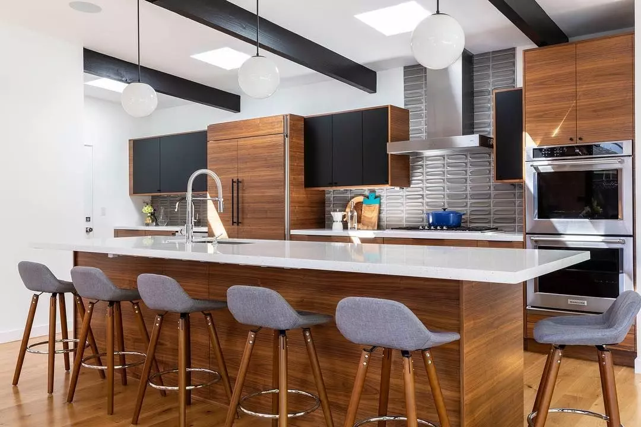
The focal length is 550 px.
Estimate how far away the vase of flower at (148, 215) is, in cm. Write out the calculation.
Opposite edges: (145, 202), (150, 224)
Real size ≈ 31.5 cm
Size in the image = √((150 − 145)² + (224 − 202)²) = 23 px
Depth = focal length × real size ÷ size in the image = 550 × 31.5 ÷ 23 = 753.3 cm
